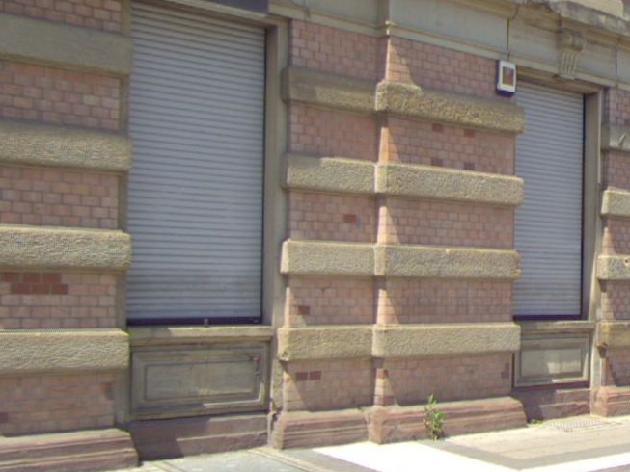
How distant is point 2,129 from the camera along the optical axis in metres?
6.71

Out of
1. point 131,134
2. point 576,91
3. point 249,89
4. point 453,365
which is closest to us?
point 131,134

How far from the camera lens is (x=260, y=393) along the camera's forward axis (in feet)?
25.7

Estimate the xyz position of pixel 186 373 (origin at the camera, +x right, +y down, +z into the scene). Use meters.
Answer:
(-0.94, 1.01, 7.49)

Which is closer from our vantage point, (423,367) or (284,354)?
(284,354)

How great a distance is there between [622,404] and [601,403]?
265mm

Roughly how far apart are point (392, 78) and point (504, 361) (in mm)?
2784

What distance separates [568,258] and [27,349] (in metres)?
5.50

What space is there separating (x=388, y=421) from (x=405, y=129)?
2.43m

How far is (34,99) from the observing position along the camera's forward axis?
690 cm

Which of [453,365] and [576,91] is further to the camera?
[576,91]

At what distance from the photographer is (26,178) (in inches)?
270

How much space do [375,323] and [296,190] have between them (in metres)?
1.31

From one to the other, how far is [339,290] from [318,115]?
1411 mm

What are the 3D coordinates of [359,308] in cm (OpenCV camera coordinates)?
(39, 60, 826)

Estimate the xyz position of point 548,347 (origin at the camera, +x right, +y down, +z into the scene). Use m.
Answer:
(2.36, 1.08, 9.42)

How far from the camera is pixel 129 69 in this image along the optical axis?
7.39 meters

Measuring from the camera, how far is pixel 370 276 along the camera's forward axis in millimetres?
8291

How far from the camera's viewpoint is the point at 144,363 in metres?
7.34

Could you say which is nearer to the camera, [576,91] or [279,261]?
[279,261]

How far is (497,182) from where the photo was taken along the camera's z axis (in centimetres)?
883

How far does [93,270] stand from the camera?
7023 mm

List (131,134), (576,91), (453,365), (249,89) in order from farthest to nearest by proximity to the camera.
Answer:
(576,91)
(453,365)
(249,89)
(131,134)
